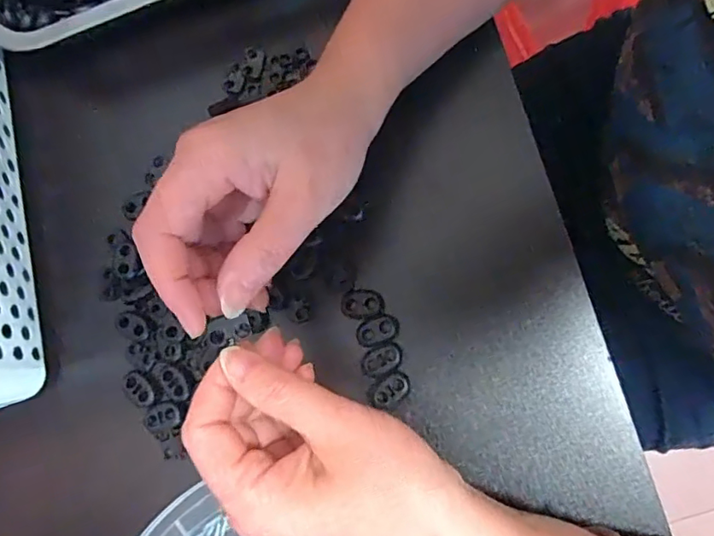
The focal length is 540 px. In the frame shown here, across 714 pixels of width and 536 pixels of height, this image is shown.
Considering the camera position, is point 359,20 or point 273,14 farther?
point 273,14

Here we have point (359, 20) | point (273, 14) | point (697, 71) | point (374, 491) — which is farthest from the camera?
point (273, 14)

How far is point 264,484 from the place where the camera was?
0.618 ft

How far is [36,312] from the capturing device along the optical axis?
309mm

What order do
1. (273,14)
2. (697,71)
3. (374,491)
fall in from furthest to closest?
(273,14) → (697,71) → (374,491)

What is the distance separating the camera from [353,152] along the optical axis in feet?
0.76

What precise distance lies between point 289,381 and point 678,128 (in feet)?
0.66

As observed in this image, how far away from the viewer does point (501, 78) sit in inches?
13.68

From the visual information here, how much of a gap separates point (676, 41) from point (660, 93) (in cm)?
2.2

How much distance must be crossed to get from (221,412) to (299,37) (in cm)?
25.9

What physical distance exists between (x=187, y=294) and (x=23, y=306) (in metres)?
0.16

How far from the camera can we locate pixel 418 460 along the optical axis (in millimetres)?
195

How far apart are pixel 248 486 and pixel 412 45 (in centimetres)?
20.5

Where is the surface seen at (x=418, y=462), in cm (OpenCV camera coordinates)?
(2.2, 7.0, 19.4)

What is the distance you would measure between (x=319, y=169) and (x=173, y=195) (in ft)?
0.19

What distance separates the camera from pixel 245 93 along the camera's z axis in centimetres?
32.5

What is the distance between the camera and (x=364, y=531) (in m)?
0.18

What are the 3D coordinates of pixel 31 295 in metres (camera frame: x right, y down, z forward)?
(-0.186, 0.016, 0.308)

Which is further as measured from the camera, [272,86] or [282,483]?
[272,86]

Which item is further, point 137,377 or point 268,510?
point 137,377

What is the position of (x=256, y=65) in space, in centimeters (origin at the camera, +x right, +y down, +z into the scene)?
(-6.0, -12.0, 32.1)

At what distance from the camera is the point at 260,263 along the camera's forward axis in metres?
0.21

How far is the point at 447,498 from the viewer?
188 millimetres
